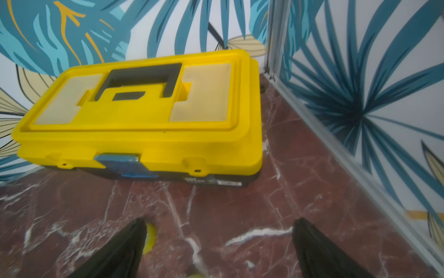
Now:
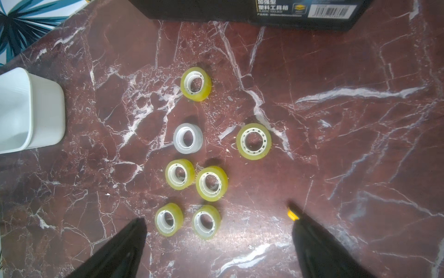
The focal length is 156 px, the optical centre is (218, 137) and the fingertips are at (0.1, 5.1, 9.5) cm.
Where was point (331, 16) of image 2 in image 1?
[231, 184]
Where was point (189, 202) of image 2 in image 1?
out of view
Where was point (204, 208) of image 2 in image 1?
out of view
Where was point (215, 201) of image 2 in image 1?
out of view
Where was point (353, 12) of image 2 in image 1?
[242, 183]
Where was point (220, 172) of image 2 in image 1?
out of view
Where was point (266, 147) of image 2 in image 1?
out of view
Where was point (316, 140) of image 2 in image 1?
out of view
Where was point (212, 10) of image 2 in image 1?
[154, 178]
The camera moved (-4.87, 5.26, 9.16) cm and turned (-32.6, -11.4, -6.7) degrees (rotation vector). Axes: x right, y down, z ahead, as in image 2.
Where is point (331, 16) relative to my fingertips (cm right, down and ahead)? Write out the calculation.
Match in image 1: (231, 184)
Lens distortion: small, but non-square pixels can throw off triangulation
Depth by eye ≈ 17.7 cm
Right of the camera ≈ 12.9 cm
Down from the camera ≈ -12.7 cm
From the fingertips = (right, down, depth) - fingertips = (12.9, -12.7, 17.7) - (0.1, 5.1, 9.5) = (12.8, -17.8, 8.2) cm
Would the fingertips close on that exact spot? no
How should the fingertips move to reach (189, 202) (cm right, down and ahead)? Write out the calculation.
Match in image 1: out of view, so can't triangulate
Depth by eye ≈ 26.9 cm
Right of the camera ≈ -4.9 cm
Down from the camera ≈ 10.6 cm
From the fingertips = (right, down, depth) - fingertips = (-4.9, 10.6, 26.9) - (0.1, 5.1, 9.5) = (-5.0, 5.5, 17.4) cm
Would the fingertips close on that exact spot? no
